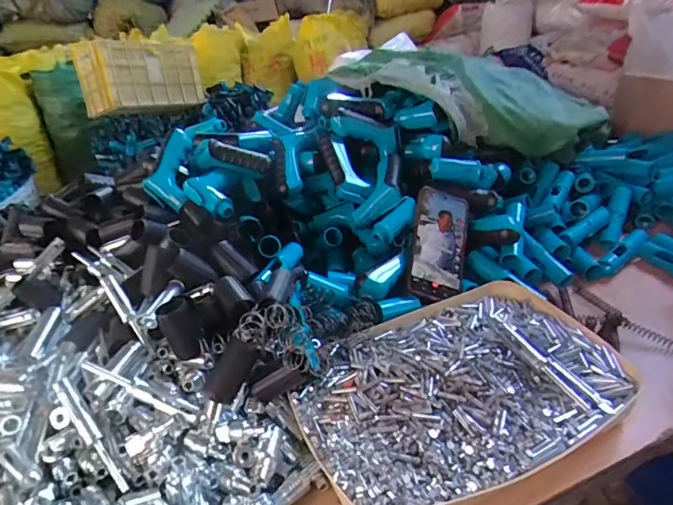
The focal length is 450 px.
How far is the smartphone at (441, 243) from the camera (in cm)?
63.6
